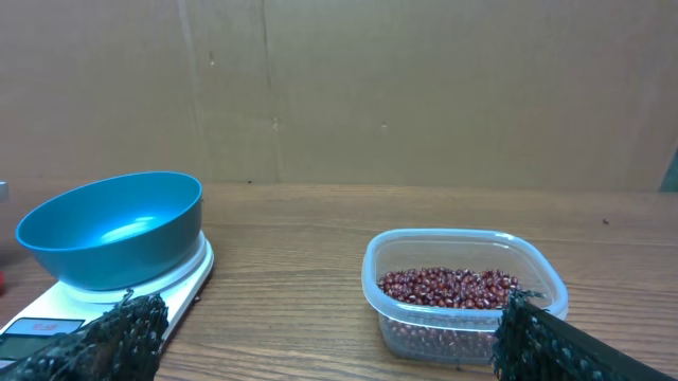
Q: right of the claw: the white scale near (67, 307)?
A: No.
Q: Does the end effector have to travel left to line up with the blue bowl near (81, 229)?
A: Yes.
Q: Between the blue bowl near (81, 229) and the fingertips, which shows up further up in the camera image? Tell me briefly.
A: The blue bowl near (81, 229) is further up in the camera image.
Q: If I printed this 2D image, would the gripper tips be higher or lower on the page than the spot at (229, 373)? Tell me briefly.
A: The gripper tips are higher in the 2D image.
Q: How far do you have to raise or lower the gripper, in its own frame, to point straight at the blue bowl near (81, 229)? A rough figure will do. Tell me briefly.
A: It's 0.13 meters down in the gripper's frame.
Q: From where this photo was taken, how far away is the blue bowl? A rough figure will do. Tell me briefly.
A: About 0.39 meters.
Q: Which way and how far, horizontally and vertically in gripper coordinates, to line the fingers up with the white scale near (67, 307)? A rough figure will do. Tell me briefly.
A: You'd move 0.26 meters to the left and 0.17 meters down.
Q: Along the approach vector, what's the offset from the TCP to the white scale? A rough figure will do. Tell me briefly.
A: Around 0.18 meters to go.
